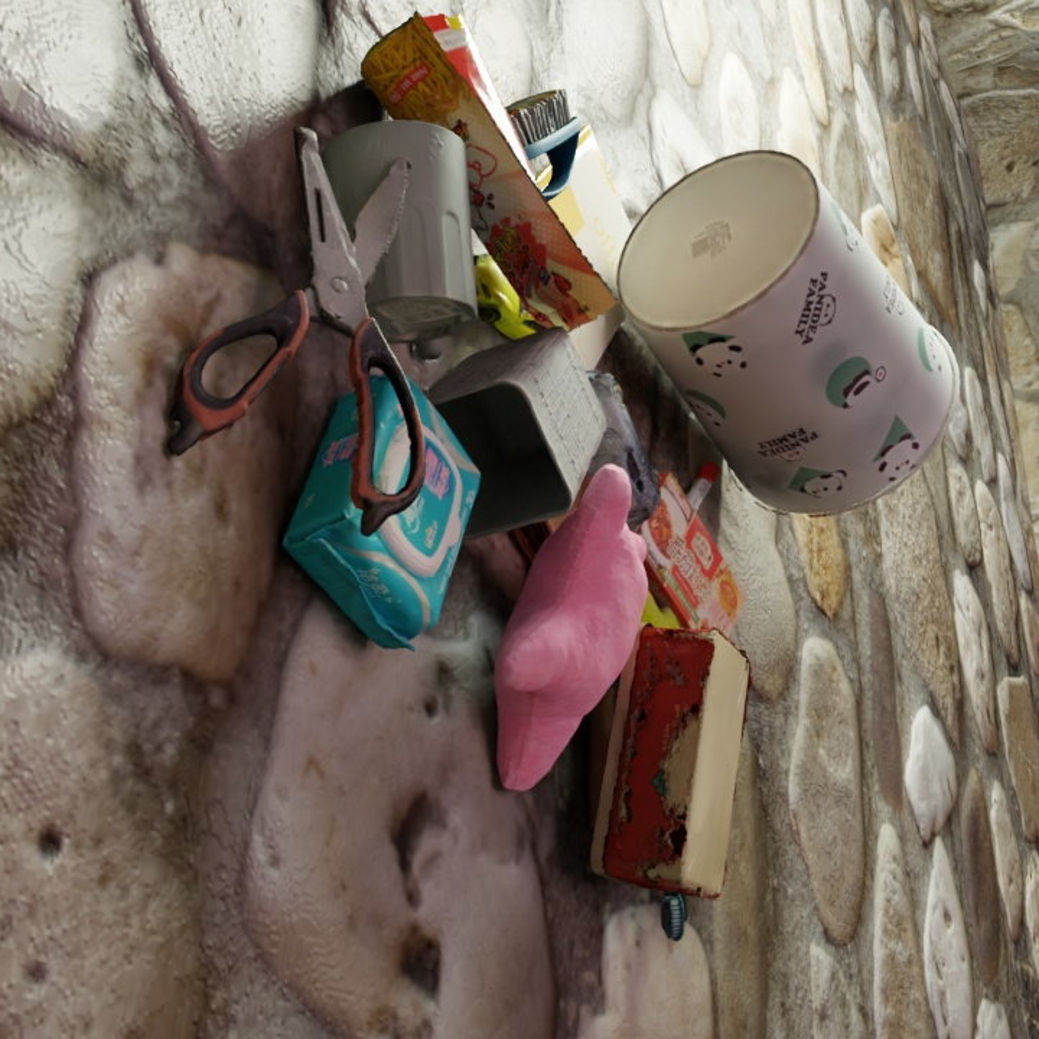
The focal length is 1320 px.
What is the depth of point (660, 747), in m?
0.824
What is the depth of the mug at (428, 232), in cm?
77.6
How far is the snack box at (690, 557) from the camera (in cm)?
106.1
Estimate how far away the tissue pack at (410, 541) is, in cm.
71.5
